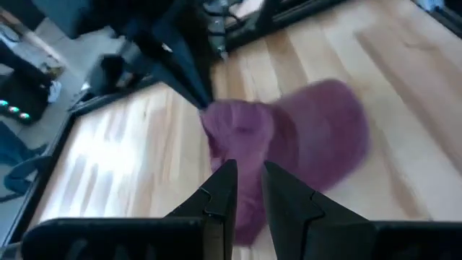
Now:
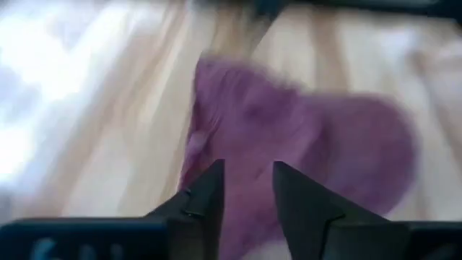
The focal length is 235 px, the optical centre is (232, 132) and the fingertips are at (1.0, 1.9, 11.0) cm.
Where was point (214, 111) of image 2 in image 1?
[220, 139]
